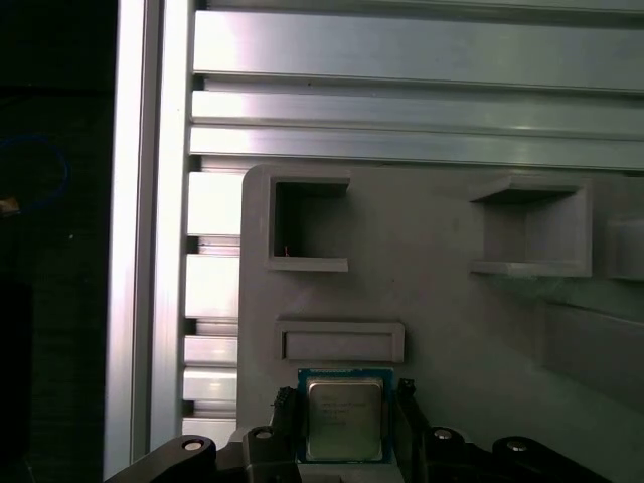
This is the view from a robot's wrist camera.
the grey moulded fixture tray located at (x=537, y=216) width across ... 0.046 m
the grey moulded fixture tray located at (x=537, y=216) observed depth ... 0.176 m
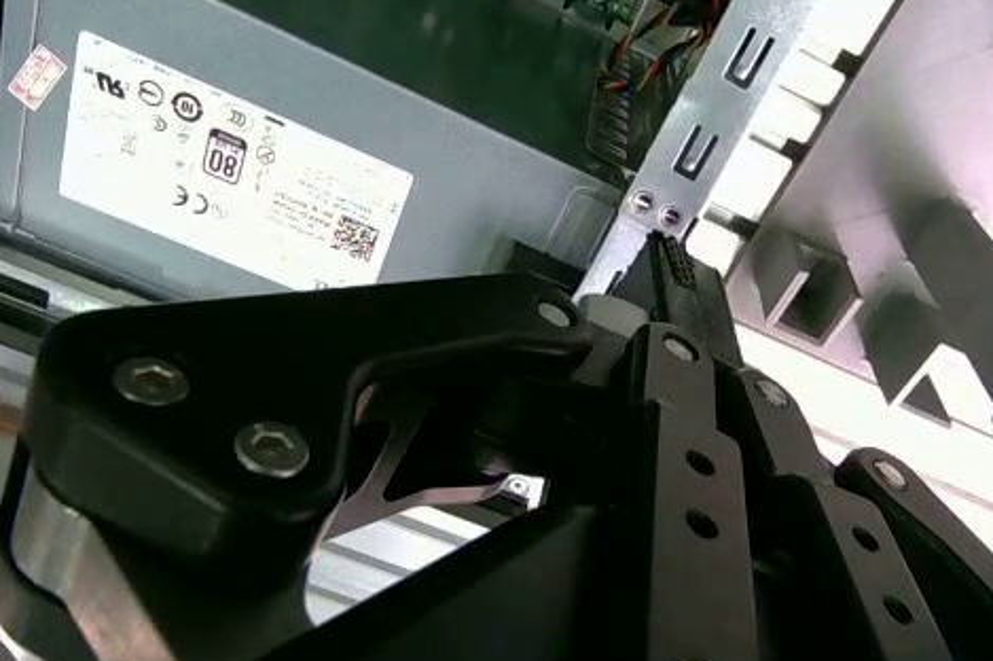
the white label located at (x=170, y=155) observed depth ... 0.196 m
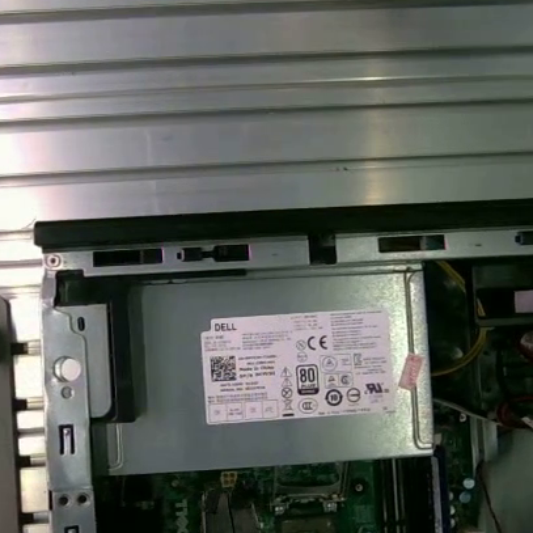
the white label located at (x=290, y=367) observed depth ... 0.212 m
